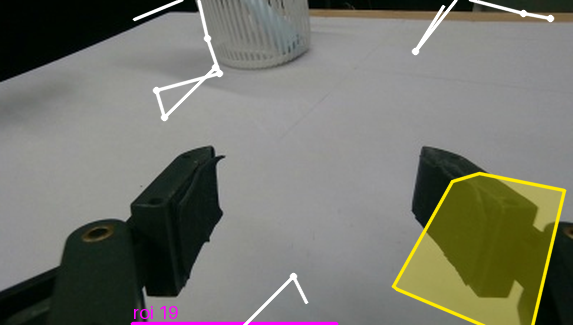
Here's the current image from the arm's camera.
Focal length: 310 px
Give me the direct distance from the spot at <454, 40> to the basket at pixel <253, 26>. 212 millimeters.
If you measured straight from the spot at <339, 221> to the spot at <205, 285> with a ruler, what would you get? 80 millimeters.
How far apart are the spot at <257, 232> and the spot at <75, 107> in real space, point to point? 311 millimeters.
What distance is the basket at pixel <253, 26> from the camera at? 317 millimeters.
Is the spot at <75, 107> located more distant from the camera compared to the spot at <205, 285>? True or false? True.
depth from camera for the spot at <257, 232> 181 millimeters.
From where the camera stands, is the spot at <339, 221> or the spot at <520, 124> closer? The spot at <339, 221>.
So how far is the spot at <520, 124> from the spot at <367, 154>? 105 millimeters.
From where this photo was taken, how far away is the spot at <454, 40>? 325 millimeters.
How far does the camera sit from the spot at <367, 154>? 215 millimeters.
